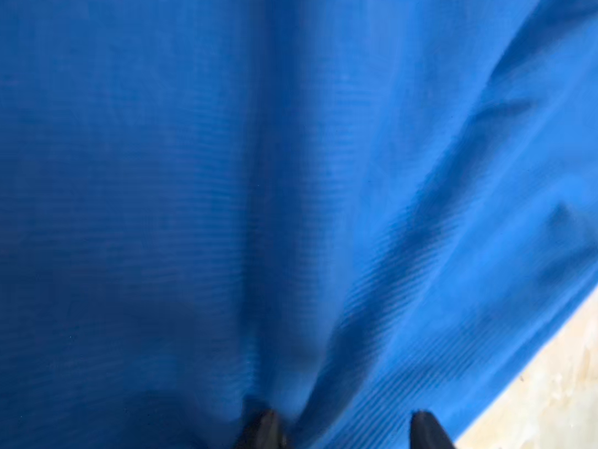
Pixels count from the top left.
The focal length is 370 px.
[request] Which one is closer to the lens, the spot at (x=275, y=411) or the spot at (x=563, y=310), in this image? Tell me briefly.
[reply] That's the spot at (x=275, y=411).
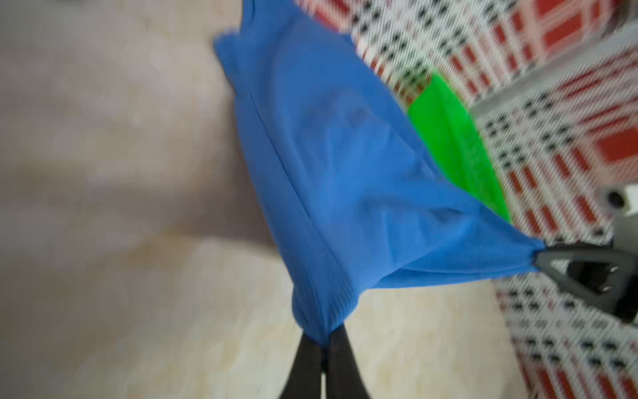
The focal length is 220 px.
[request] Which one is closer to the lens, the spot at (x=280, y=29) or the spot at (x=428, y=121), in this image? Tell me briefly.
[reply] That's the spot at (x=280, y=29).
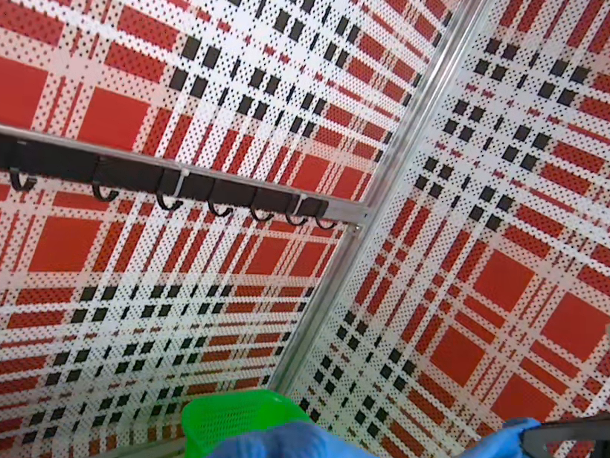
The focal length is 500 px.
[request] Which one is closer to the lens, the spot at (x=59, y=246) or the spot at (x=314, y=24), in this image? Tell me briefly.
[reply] That's the spot at (x=59, y=246).
